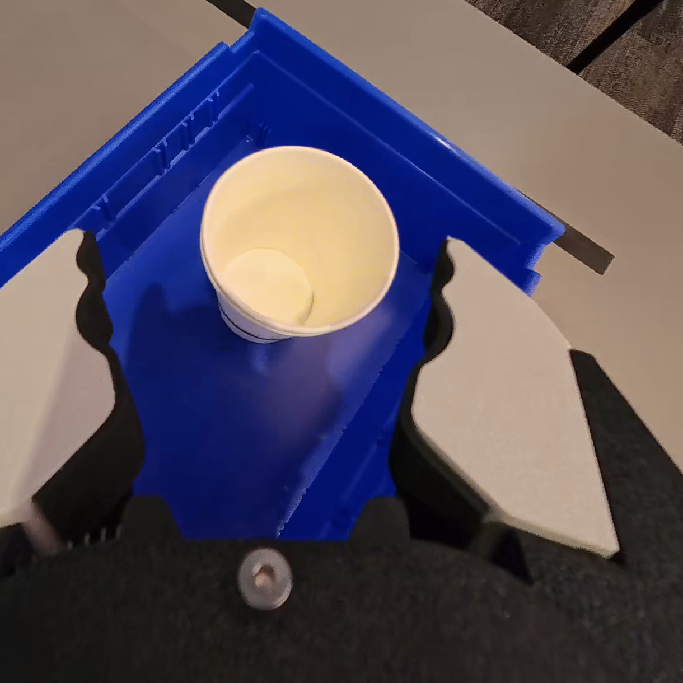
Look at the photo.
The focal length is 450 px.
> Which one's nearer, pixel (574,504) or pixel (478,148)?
Should be pixel (574,504).
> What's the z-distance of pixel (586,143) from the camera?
The depth is 422 mm.
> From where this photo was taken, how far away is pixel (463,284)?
Close to 106 mm.
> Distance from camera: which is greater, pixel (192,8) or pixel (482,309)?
Probably pixel (192,8).
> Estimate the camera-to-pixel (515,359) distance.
Depth: 91 mm.
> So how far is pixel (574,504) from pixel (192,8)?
Looks like 421 mm.
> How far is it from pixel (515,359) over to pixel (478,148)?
Approximately 351 mm.
